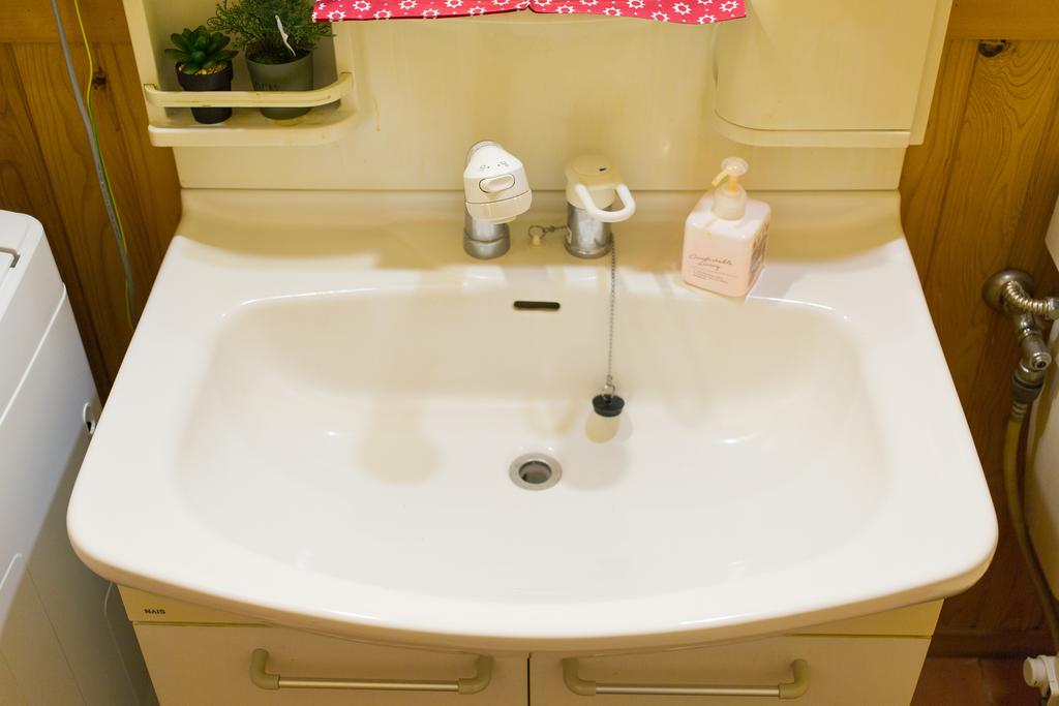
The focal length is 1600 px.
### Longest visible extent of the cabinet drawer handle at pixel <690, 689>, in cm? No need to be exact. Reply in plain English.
Based on the photo, the length of the cabinet drawer handle at pixel <690, 689> is estimated at 21 centimetres.

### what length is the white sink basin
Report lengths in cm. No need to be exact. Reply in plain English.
From one end to the other, the white sink basin is roughly 83 centimetres.

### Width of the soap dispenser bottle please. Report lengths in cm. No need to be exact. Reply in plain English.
The width across the soap dispenser bottle works out to 8 centimetres.

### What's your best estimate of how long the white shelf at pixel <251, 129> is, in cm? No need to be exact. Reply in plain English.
The overall length of the white shelf at pixel <251, 129> works out to 20 centimetres.

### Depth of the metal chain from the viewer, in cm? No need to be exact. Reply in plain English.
From the lens, the metal chain is about 158 centimetres away.

